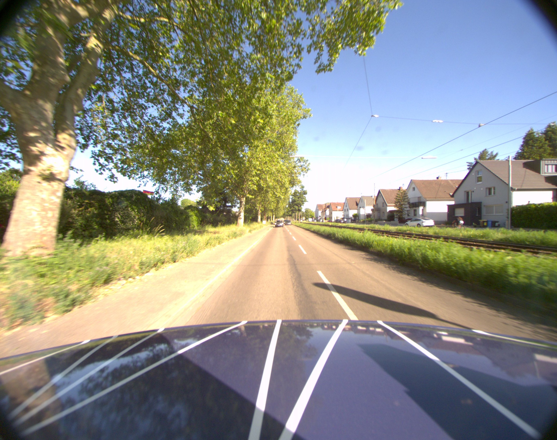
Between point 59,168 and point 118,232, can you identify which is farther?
point 118,232

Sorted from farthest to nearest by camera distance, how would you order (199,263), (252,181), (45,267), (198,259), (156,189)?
(156,189)
(252,181)
(198,259)
(199,263)
(45,267)

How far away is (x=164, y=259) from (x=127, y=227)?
33.5 ft

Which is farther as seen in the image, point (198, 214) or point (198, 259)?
point (198, 214)

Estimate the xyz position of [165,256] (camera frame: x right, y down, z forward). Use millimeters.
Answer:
(-3588, 1066, 6130)

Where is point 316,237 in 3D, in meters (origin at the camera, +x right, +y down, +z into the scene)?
(3.17, 1.35, 16.83)

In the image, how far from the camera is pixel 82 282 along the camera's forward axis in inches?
143

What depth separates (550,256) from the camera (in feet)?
25.1

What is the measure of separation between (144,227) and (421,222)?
34.2m

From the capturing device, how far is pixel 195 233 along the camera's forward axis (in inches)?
587

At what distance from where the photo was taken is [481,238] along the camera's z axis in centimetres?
1296

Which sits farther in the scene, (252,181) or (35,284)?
(252,181)

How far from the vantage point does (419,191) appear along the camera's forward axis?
4310cm

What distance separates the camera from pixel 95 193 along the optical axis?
11.7m

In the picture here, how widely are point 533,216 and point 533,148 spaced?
32.0m

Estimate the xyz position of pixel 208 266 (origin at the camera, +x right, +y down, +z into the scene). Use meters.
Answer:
(-2.46, 1.54, 6.77)

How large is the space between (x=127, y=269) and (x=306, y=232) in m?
20.4

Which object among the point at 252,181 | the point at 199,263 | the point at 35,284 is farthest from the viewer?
the point at 252,181

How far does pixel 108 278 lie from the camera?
12.7ft

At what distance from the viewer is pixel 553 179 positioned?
25.9m

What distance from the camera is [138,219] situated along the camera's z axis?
45.4ft

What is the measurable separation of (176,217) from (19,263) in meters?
16.6

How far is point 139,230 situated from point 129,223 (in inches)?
43.6
